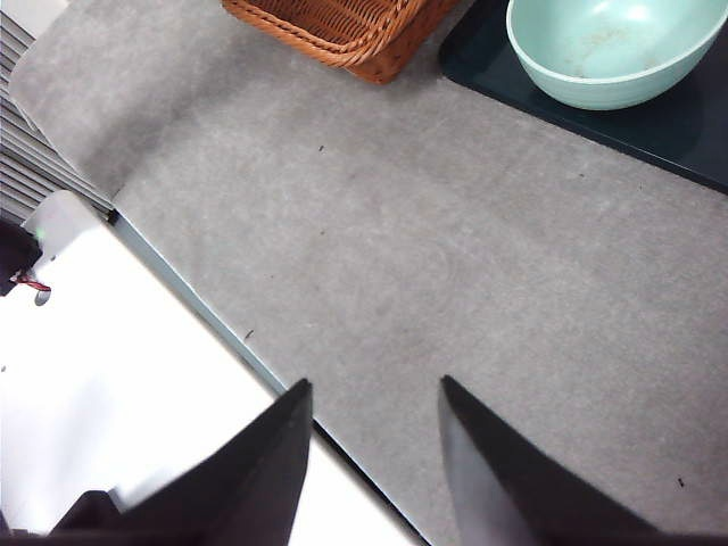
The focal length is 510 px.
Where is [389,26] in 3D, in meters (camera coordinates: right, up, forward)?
(0.011, 0.165, 0.346)

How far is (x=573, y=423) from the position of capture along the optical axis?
27.4cm

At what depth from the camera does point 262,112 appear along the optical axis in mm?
453

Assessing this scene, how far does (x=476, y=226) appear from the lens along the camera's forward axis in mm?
337

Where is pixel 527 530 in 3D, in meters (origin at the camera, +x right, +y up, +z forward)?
(0.021, -0.035, 0.069)

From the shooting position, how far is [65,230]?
0.49 metres

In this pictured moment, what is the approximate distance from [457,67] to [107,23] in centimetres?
45.3

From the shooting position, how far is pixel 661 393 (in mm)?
265

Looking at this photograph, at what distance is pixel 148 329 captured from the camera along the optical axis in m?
0.41

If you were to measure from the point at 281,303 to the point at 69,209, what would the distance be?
0.27 meters

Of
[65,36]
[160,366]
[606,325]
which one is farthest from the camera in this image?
[65,36]

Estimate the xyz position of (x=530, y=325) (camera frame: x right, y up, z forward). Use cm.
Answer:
(9.2, -3.2, 30.1)

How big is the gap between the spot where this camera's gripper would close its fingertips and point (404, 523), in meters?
0.20

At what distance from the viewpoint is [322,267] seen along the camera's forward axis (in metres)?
0.37

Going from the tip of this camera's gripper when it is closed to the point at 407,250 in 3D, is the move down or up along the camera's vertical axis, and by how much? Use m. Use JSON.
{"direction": "up", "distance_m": 0.044}

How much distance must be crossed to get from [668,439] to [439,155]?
0.22 m

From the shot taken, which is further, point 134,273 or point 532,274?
point 134,273

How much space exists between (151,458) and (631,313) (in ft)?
1.06

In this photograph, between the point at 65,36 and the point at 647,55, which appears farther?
the point at 65,36

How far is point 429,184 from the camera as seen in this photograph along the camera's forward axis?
14.25 inches

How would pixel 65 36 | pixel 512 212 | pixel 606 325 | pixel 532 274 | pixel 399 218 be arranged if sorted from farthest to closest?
pixel 65 36, pixel 399 218, pixel 512 212, pixel 532 274, pixel 606 325

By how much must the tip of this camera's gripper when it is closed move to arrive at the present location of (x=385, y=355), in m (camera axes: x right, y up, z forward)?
(0.007, -0.024, 0.203)

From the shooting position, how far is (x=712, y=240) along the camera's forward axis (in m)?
0.28

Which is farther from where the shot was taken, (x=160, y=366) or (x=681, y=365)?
(x=160, y=366)

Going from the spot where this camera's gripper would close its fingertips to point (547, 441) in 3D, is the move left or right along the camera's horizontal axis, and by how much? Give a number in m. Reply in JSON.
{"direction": "right", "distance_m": 0.093}

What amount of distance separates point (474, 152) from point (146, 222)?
0.948 feet

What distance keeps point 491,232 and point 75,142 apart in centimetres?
44.9
